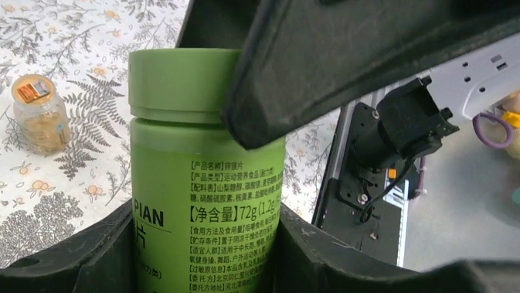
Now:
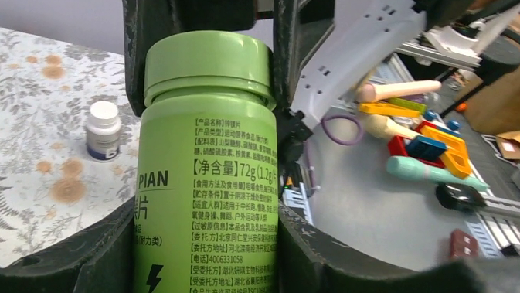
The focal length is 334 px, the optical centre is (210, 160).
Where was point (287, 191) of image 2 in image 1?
[392, 185]
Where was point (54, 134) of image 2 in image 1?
hidden
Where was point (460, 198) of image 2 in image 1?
out of view
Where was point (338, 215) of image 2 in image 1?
[437, 228]
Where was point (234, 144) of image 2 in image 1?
moved
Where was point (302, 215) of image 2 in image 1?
[397, 215]
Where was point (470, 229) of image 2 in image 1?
out of view
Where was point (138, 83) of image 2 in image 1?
moved
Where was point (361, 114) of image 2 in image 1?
[502, 123]
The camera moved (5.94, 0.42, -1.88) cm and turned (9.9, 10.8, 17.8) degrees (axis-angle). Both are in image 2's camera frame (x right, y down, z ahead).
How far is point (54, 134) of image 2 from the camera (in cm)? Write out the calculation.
Same point in image 1: hidden, so can't triangulate
Estimated depth ≈ 53.1 cm
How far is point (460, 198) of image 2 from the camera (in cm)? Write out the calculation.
Same point in image 1: out of view, so can't triangulate
Estimated depth ≈ 63.1 cm
